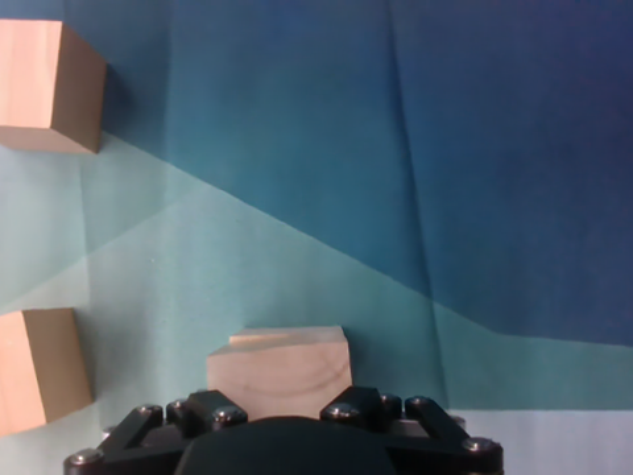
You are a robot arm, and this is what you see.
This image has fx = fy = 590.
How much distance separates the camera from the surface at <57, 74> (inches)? 12.5 inches
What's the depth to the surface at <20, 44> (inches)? 12.6 inches
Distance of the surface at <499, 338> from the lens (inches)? 13.9 inches
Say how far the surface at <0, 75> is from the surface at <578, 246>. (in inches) 13.4 inches
